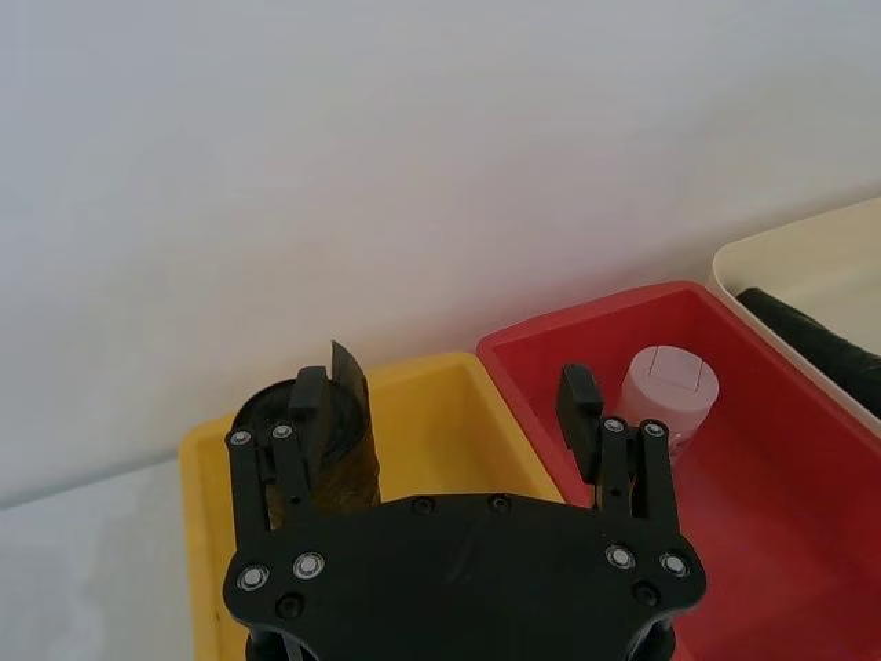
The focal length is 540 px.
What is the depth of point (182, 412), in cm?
34.4
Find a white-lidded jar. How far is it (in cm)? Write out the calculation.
Location: (671, 386)
Edges: (630, 367), (702, 420)
Size in pixels = √((702 - 630)² + (420 - 367)²) = 89 px
Real size ≈ 5.0 cm
Distance from the camera = focal length × real size / size in pixels = 540 × 5.0 / 89 = 30.3 cm
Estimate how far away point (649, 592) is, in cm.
9.7
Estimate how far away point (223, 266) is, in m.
0.290
